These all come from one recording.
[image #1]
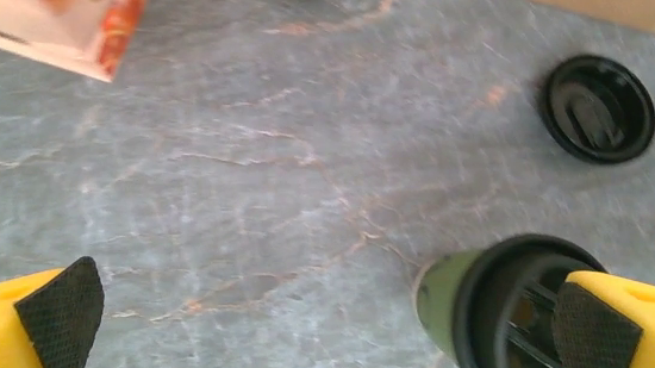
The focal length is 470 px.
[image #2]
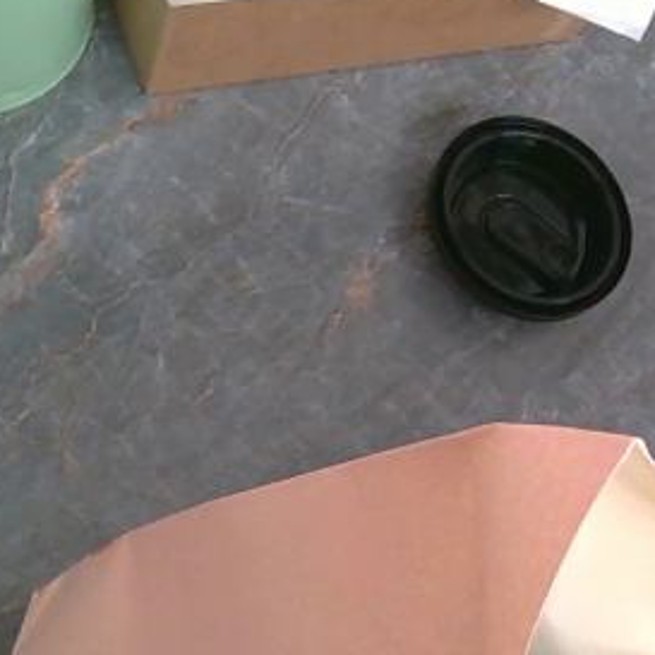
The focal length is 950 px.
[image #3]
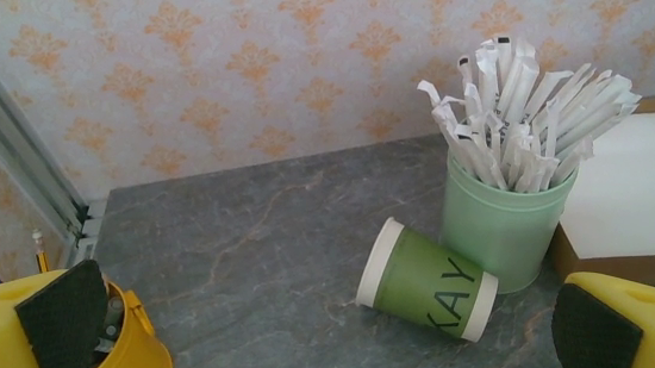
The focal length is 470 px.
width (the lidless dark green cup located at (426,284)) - 7.3 centimeters
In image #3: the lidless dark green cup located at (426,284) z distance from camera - 40.7 centimeters
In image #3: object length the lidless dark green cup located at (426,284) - 11.2 centimeters
